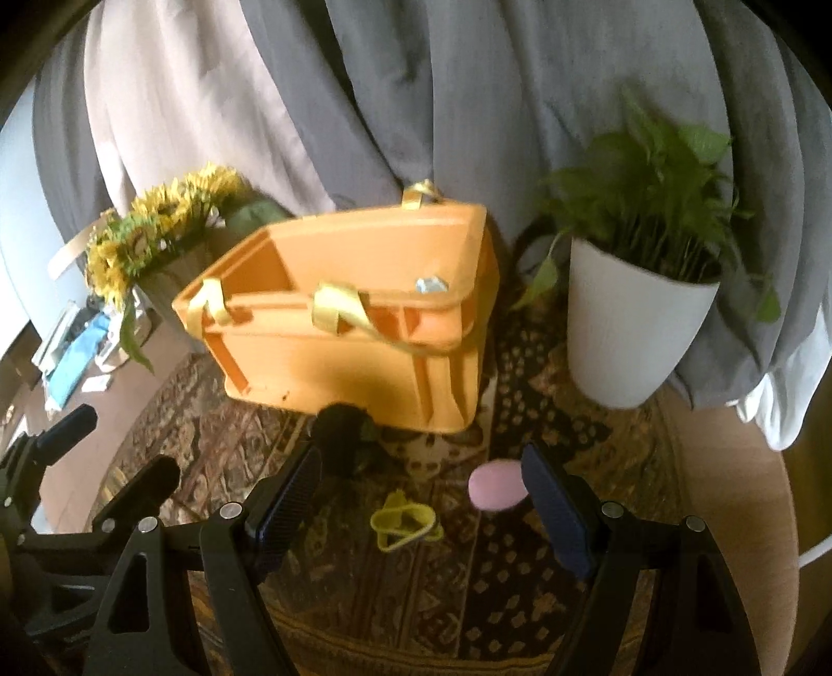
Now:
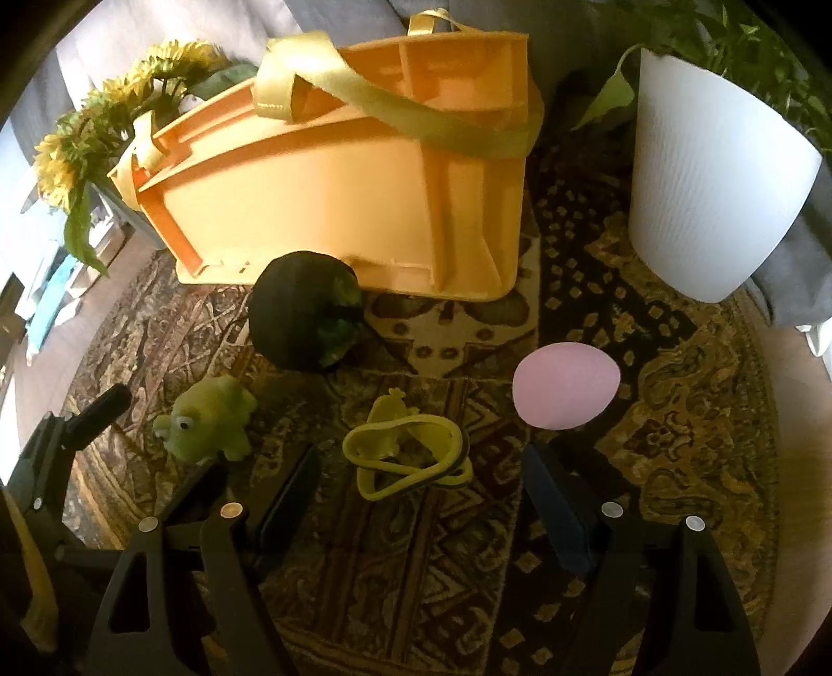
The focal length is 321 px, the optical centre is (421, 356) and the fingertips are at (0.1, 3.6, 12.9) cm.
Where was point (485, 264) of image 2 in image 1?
[453, 410]
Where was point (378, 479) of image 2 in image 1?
[389, 539]
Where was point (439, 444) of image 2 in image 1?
[425, 519]
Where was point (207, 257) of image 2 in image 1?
[252, 381]
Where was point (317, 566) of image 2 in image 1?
[352, 593]
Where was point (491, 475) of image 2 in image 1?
[457, 536]
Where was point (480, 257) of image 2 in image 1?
[449, 406]
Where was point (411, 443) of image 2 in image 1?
[409, 519]
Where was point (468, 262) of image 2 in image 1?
[442, 409]
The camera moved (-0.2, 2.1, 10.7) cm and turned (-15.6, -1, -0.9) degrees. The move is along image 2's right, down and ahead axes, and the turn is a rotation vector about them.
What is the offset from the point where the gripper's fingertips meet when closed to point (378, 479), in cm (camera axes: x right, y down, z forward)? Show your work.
Same point in image 1: (389, 539)
Lens distortion: too large to triangulate
Estimated depth ≈ 13.7 cm
Right of the camera ≈ -2.0 cm
Down from the camera ≈ 5.6 cm
From the fingertips = (right, down, depth) - fingertips = (-2.0, 5.6, 13.7) - (0.1, 3.6, 12.9) = (-2.1, 2.0, 0.8) cm
Would closing now pinch that exact spot? no
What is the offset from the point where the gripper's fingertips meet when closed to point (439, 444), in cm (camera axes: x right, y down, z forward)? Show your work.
Same point in image 1: (425, 519)
Lens distortion: too large to triangulate
Estimated depth ≈ 12.7 cm
Right of the camera = (x - centre x) * depth / focal length = (439 - 421) * 12.7 / 321 = 0.7 cm
Down from the camera = (y - centre y) * depth / focal length = (444 - 356) * 12.7 / 321 = 3.5 cm
From the fingertips = (right, down, depth) - fingertips = (0.7, 3.5, 12.7) - (0.1, 3.6, 12.9) = (0.6, -0.1, -0.2) cm
Would closing now pinch that exact spot? yes
